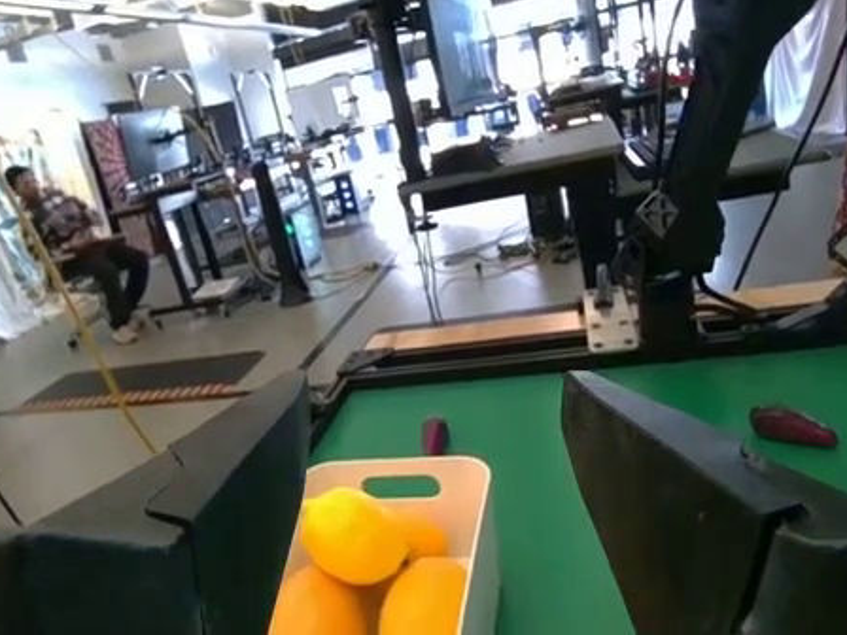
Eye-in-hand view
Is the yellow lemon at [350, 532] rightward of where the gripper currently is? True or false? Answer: False.
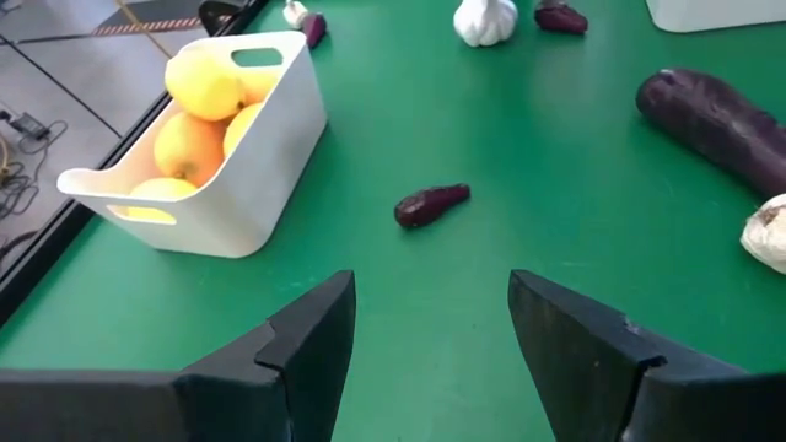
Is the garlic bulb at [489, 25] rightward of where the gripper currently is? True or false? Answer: True.
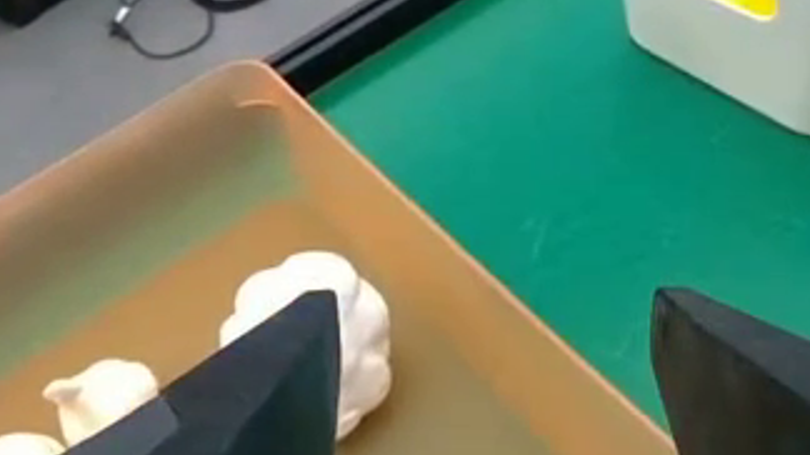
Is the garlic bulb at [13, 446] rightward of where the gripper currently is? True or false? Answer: False.
